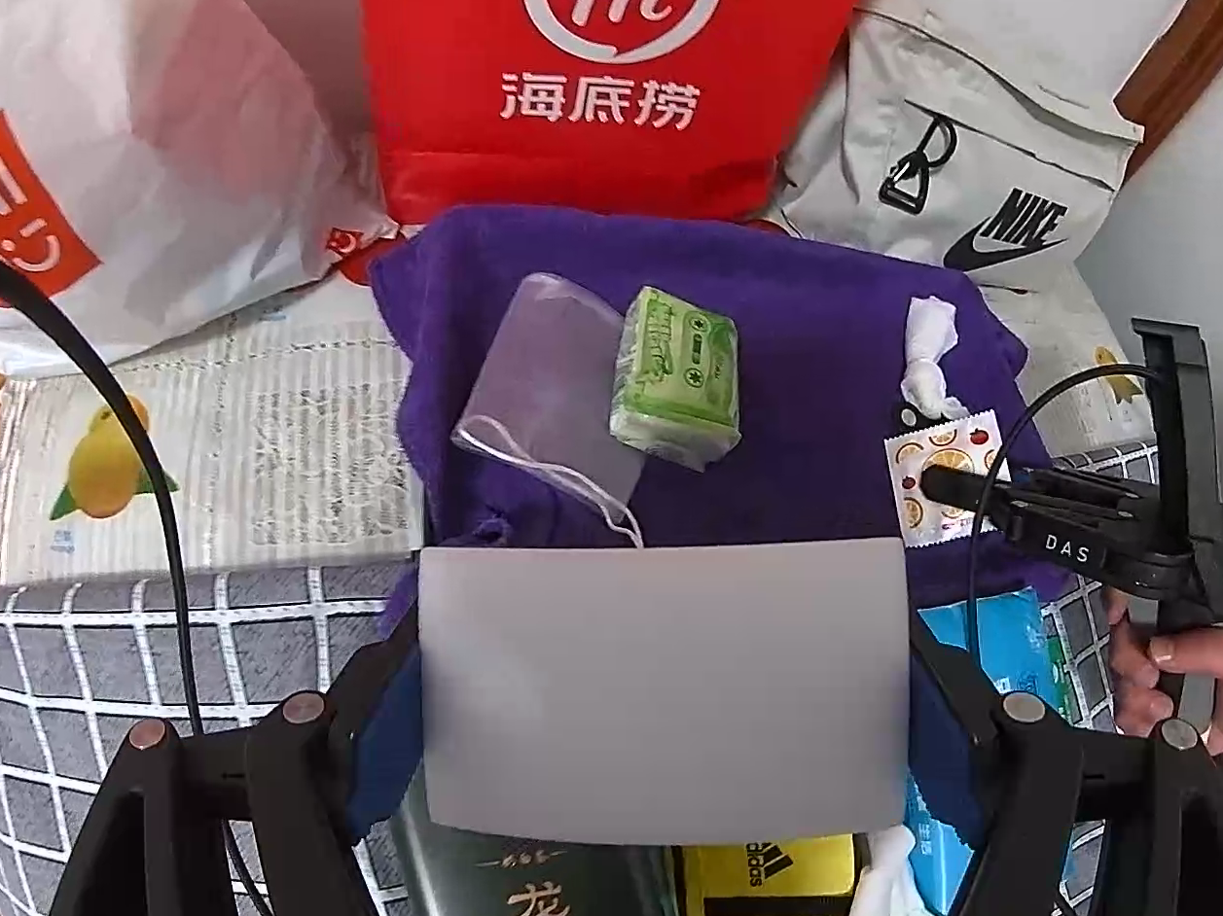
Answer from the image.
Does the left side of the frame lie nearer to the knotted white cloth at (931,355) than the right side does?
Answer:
no
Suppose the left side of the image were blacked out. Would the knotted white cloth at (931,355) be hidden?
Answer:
no
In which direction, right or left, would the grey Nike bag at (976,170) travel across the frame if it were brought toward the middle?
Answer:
left
